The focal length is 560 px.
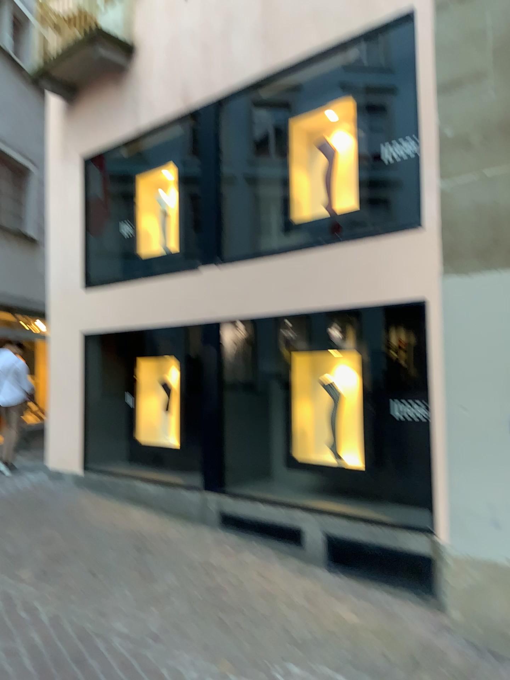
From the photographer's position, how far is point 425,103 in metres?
4.12

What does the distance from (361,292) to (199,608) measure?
261 centimetres

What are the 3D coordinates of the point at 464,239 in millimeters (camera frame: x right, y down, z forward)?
(1430, -634, 3824)

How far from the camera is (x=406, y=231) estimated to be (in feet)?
14.0

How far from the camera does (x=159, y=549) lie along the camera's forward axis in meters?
4.90

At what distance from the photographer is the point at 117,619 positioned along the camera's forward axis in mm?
3748

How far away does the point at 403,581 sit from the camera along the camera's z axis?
4.16 m

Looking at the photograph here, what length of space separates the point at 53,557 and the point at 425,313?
3.55 m

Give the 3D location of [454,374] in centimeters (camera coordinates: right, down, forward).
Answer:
(134, 28, 378)

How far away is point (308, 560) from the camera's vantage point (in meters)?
4.64

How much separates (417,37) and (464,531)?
11.7 ft

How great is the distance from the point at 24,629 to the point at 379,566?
8.24ft

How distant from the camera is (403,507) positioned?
4.50 metres

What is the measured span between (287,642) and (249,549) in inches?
54.9

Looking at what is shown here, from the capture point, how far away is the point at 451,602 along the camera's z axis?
370cm

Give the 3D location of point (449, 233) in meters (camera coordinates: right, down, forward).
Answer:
(1.34, -0.68, 3.87)

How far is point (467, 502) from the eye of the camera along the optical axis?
366cm
